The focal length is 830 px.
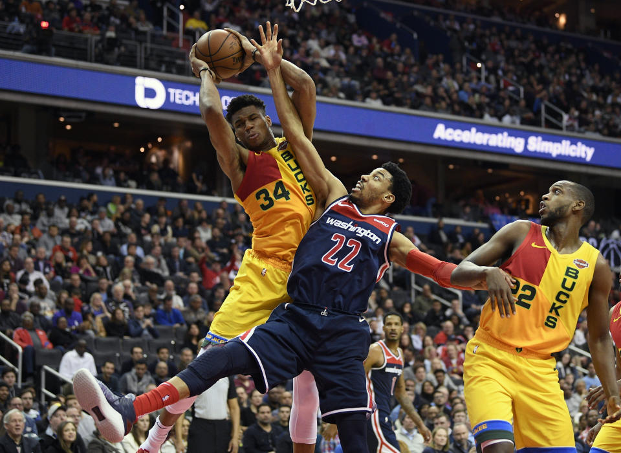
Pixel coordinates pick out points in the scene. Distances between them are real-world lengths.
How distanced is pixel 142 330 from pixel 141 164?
11221 mm

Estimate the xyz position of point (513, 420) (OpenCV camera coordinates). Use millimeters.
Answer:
(1366, 1305, 5551)

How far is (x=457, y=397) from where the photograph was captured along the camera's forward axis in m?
12.9

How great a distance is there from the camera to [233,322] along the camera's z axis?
589 centimetres

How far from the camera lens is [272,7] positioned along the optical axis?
26047 mm

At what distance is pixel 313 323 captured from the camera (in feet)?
17.9

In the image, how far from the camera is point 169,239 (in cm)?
1730

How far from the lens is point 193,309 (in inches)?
579

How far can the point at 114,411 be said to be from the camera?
4.87 metres

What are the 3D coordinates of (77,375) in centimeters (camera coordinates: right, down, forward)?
(-137, 87, 484)

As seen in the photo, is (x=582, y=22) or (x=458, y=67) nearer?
(x=458, y=67)

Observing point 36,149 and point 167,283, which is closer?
point 167,283

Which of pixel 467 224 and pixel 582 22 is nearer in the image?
pixel 467 224

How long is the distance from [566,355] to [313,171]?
12.2 metres

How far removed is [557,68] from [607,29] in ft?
28.8

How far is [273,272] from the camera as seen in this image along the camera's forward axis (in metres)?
5.96

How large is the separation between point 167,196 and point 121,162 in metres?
3.52

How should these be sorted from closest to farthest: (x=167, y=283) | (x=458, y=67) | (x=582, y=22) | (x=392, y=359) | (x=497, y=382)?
(x=497, y=382), (x=392, y=359), (x=167, y=283), (x=458, y=67), (x=582, y=22)

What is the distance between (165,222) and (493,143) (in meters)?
11.5

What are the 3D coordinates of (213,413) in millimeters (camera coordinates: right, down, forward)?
(-1175, 2268, 10047)

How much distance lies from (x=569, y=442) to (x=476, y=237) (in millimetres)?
18195

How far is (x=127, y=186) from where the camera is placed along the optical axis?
2084 centimetres

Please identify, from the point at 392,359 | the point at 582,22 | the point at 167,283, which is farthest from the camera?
the point at 582,22
